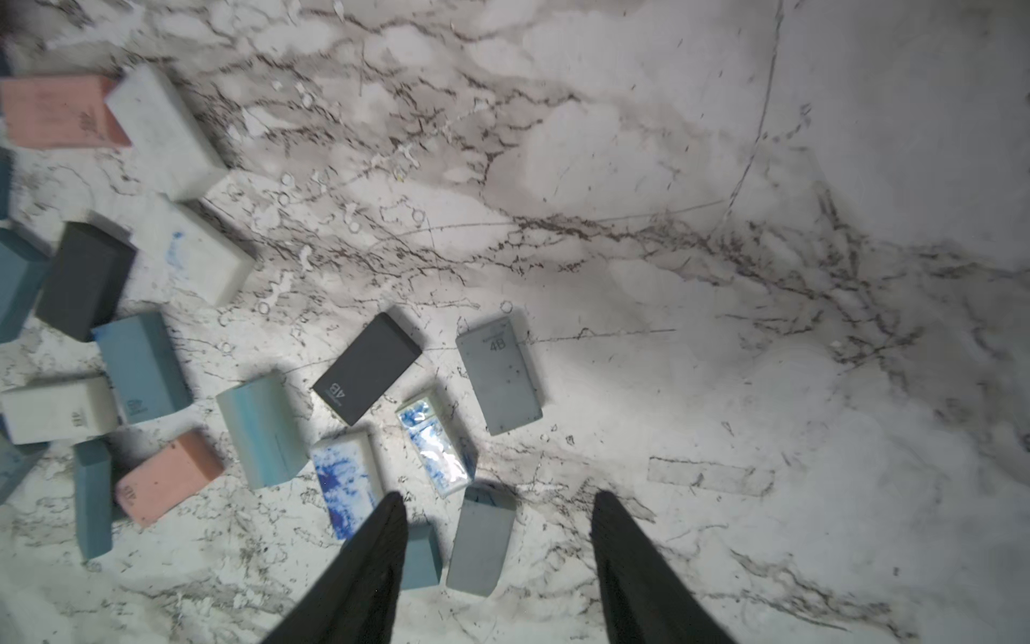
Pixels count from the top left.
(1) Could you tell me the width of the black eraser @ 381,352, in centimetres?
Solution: 2.4 cm
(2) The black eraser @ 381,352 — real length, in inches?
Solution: 1.8 in
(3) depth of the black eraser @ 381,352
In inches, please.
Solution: 6.2 in
